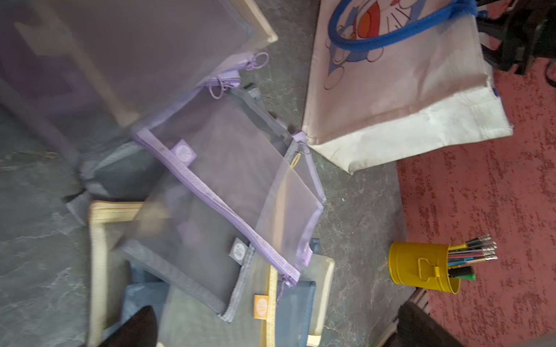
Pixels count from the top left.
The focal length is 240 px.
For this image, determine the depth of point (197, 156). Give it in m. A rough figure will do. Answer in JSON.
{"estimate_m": 0.26}

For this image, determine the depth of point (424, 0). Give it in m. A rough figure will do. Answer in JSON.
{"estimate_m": 0.30}

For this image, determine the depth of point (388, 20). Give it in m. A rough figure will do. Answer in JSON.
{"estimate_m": 0.34}

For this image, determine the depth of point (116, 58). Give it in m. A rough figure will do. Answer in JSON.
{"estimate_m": 0.21}

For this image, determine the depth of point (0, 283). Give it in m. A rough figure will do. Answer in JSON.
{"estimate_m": 0.17}

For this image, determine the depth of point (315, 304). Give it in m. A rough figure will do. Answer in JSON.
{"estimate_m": 0.36}

